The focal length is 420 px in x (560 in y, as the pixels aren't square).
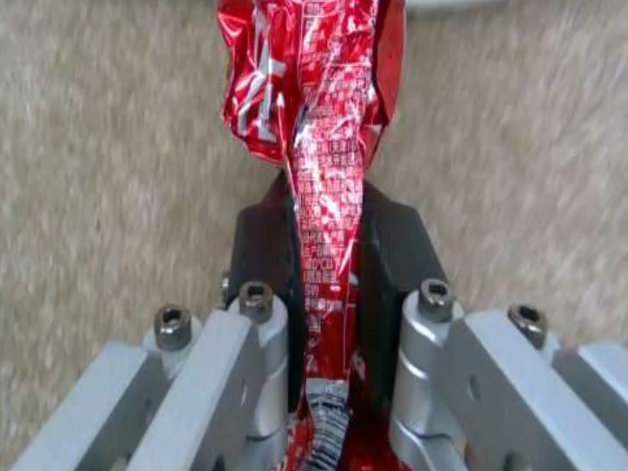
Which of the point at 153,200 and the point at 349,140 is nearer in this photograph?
the point at 349,140

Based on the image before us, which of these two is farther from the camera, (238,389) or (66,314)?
(66,314)

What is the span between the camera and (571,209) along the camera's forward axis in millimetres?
151

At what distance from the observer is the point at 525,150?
154 millimetres

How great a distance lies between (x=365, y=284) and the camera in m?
0.109

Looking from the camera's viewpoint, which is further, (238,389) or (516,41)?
(516,41)

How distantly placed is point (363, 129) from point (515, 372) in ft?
0.196

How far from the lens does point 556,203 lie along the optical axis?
0.151 meters

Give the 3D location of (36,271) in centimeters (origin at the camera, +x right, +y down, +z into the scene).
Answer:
(-11.4, 1.1, 16.5)

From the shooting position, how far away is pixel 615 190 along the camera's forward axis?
5.91 inches

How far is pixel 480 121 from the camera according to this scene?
15.7cm

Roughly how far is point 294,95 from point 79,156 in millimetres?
109

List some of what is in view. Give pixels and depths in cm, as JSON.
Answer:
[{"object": "crumpled red wrapper", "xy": [309, 49], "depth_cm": 11.1}]

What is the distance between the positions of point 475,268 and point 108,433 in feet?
0.409

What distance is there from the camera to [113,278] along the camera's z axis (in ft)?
0.533

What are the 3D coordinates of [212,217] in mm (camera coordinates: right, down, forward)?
(-40, -5, 162)

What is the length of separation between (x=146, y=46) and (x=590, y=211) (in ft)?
0.578

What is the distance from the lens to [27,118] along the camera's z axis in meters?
0.173
